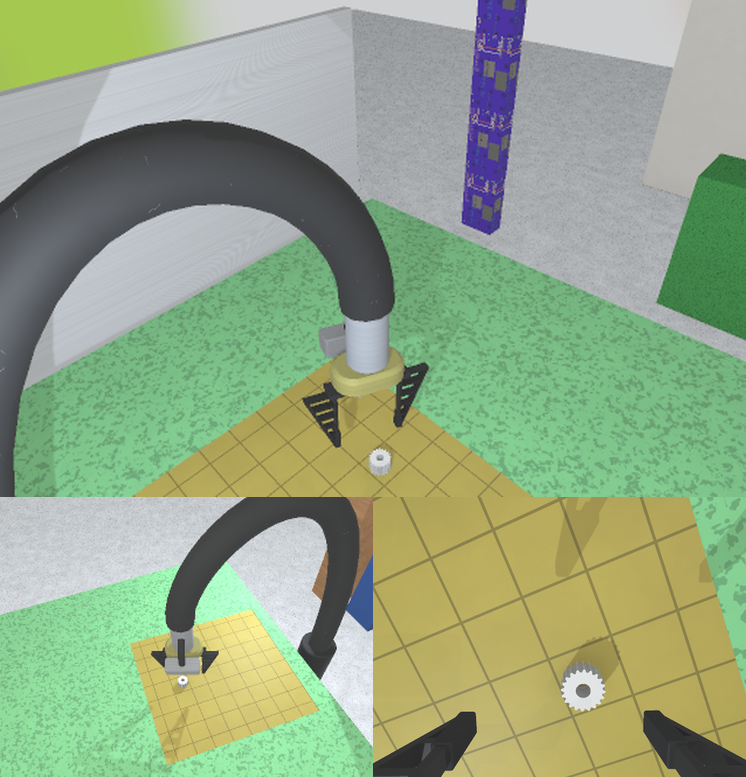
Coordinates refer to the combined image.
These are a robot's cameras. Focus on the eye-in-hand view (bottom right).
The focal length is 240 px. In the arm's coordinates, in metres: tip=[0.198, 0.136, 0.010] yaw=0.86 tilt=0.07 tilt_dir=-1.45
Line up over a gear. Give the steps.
Gear: at (584, 692)
Going straight down, the gripper lands at: (563, 672)
Offset right in the image ≈ 0.013 m
Offset up in the image ≈ -0.010 m
Image right, in the arm's axes = (cos(yaw), sin(yaw)) = (cos(0.86), sin(0.86)) = (0.652, 0.758)
Image up, in the arm's axes = (-sin(yaw), cos(yaw)) = (-0.758, 0.652)
Move = offset right * image right + offset up * image up = 0.013 * (0.652, 0.758) + (-0.010) * (-0.758, 0.652) = (0.016, 0.003) m
Target = tip + move = (0.198, 0.136) + (0.016, 0.003) = (0.214, 0.139) m
Distance to move = sqrt(0.016^2 + 0.003^2) = 0.016 m
Already lined up (within 0.02 m)? 0.016 < 0.02, so yes
